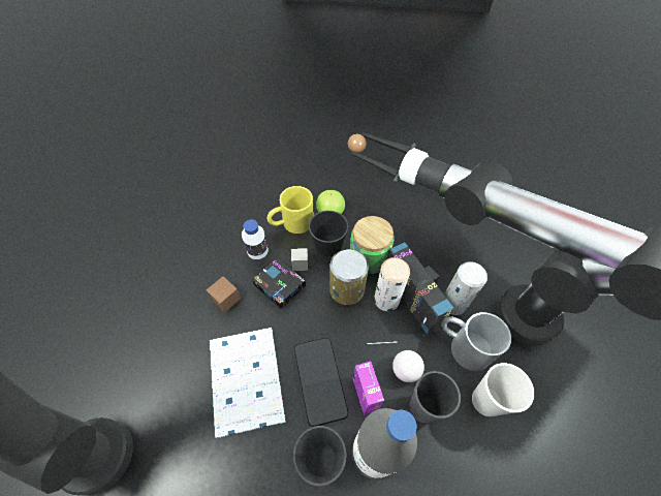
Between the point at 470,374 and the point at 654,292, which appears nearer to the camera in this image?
the point at 654,292

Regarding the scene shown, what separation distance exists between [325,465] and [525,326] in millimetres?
454

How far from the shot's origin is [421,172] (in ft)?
2.663

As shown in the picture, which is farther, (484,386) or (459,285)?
(459,285)

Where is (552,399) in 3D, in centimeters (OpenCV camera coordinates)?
(40.9, 27.9, 71.5)

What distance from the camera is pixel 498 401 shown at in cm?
70.8

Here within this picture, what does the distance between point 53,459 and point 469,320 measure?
648 mm

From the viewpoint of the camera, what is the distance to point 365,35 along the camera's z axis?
54.64 inches

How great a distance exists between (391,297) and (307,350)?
195mm

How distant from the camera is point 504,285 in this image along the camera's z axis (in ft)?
2.764

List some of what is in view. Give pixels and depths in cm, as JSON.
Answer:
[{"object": "cup", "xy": [434, 397], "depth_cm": 69.7}, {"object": "phone", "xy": [320, 382], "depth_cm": 72.0}, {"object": "mug", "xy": [294, 202], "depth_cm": 92.5}]

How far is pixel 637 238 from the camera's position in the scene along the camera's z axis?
541mm

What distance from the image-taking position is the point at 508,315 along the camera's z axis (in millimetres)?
767

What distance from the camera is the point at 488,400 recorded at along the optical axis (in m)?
0.629

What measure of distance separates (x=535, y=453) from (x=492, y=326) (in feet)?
0.724

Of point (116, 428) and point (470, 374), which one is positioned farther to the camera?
point (470, 374)

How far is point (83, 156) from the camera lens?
1.048m

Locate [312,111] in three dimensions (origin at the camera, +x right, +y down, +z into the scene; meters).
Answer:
(-0.054, -0.409, 1.158)
